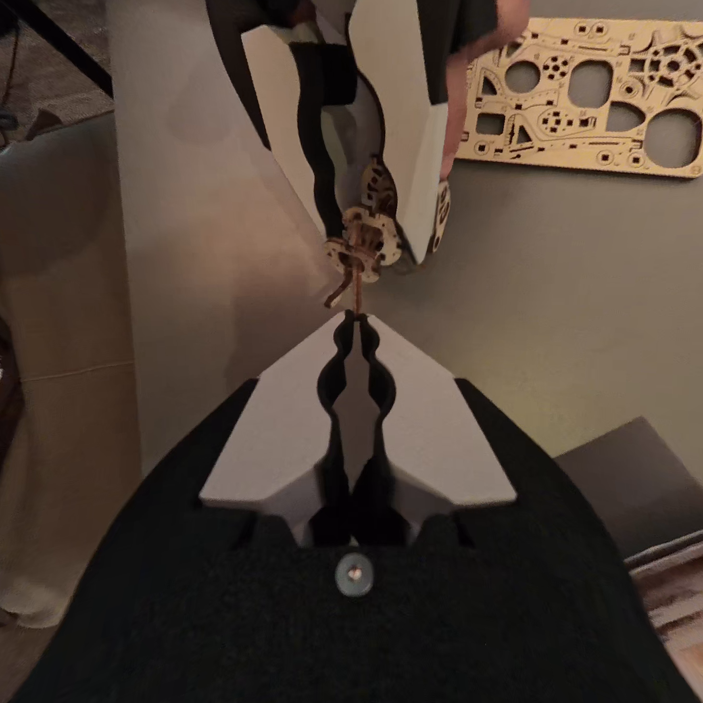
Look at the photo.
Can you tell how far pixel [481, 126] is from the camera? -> Close to 203 millimeters.
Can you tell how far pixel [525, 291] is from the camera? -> Close to 199 millimeters.
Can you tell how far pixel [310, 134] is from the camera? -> Close to 146 millimeters.
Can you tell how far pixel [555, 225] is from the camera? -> Close to 196 millimeters.
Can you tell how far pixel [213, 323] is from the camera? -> Close to 232 millimeters.
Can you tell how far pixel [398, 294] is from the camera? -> Close to 212 millimeters.
